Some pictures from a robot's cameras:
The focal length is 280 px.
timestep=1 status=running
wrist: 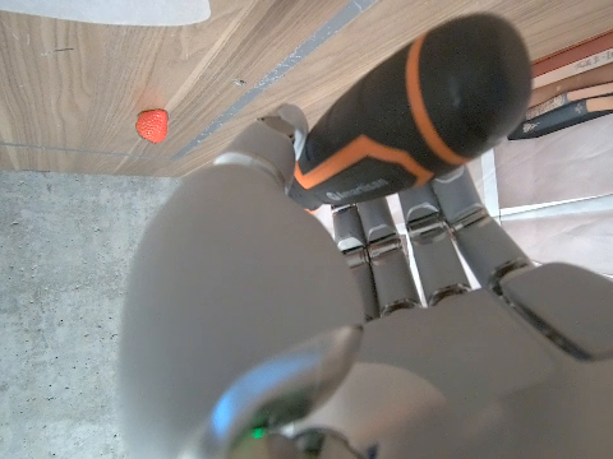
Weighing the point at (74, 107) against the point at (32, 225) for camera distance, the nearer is the point at (74, 107).
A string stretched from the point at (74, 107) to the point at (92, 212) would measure 466 mm.
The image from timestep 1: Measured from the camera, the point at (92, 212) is 822 mm away.
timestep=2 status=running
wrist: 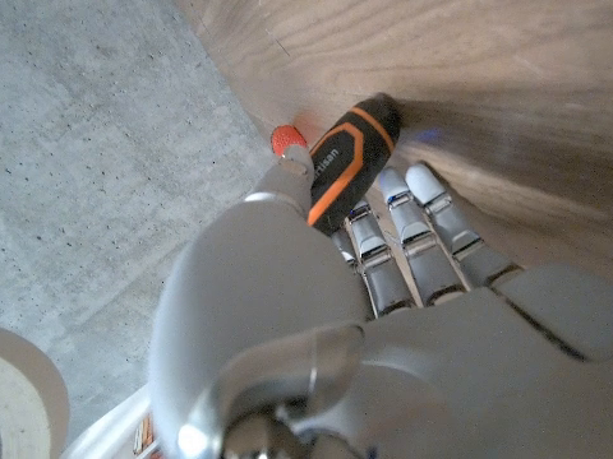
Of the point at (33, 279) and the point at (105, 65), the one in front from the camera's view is the point at (105, 65).
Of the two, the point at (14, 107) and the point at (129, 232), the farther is the point at (129, 232).
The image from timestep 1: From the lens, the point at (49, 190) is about 774 mm away.
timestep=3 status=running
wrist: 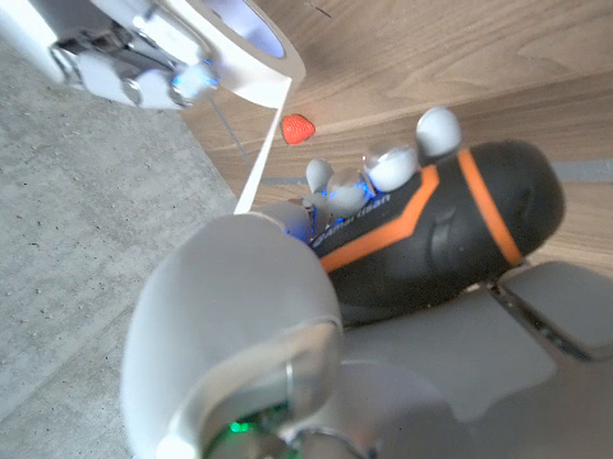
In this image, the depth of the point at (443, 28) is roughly 235 mm.
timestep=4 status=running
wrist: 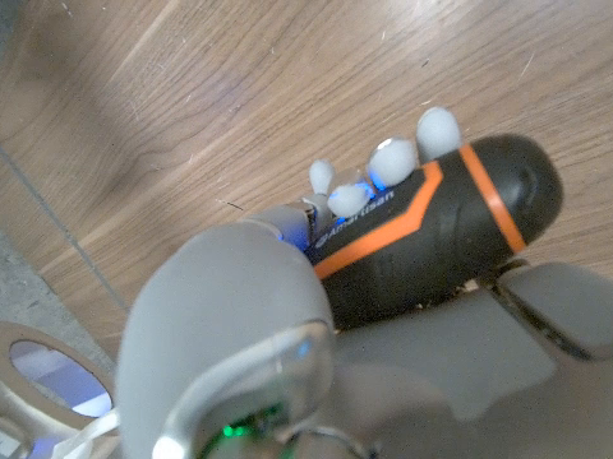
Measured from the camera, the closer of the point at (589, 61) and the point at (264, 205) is the point at (589, 61).
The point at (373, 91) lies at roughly 218 mm from the camera.
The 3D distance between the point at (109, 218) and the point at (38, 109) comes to 148 mm.
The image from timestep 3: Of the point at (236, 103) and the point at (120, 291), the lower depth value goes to the point at (236, 103).
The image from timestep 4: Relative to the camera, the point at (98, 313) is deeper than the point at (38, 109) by 211 mm.
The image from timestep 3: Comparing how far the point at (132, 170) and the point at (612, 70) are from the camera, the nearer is the point at (612, 70).
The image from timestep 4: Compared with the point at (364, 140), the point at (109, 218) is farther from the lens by 225 mm.
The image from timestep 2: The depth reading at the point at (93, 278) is 855 mm.
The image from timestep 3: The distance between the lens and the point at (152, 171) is 779 mm.
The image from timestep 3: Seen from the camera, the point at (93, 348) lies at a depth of 751 mm.
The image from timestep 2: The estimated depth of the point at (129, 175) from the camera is 796 mm.
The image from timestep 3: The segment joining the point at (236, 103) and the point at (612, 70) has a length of 521 mm.
